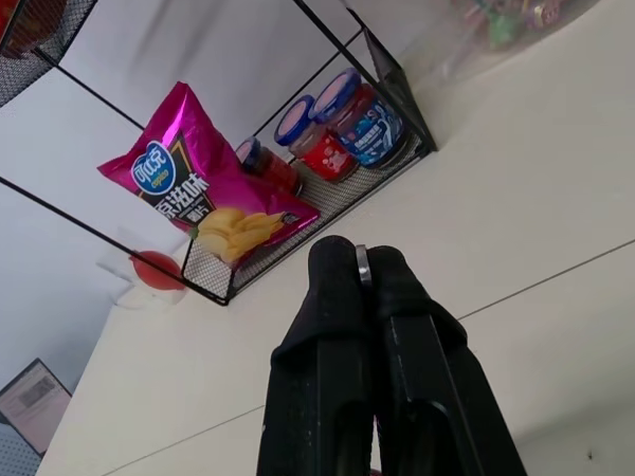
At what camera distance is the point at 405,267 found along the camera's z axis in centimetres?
8.8

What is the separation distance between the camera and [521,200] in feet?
0.88

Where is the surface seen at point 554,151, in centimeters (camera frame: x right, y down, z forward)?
(15.5, -5.7, 27.1)

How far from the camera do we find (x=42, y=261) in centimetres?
84.2

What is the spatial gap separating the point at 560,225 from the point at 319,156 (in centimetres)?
24.7

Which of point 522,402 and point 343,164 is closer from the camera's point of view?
point 522,402

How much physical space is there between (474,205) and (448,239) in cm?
3.1

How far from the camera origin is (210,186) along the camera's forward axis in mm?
404

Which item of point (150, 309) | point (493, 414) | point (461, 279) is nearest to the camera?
point (493, 414)

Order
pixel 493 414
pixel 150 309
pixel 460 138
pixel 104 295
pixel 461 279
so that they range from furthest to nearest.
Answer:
pixel 104 295
pixel 150 309
pixel 460 138
pixel 461 279
pixel 493 414

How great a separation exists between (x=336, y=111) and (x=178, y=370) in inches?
13.92

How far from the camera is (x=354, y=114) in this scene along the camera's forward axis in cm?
36.8

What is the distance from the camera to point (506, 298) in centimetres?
23.9

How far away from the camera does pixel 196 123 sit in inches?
15.46

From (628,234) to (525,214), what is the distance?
0.06 meters

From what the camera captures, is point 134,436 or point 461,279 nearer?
point 461,279

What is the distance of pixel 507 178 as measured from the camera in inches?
11.35

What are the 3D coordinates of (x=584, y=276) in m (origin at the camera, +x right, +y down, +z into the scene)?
(0.136, 0.020, 0.211)

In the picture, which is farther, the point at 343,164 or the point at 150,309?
the point at 150,309

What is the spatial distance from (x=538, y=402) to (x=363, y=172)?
283 mm

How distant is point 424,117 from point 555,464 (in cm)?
31.5

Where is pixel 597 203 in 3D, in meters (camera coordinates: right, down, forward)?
(0.155, -0.019, 0.229)

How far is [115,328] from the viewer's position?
0.80 metres
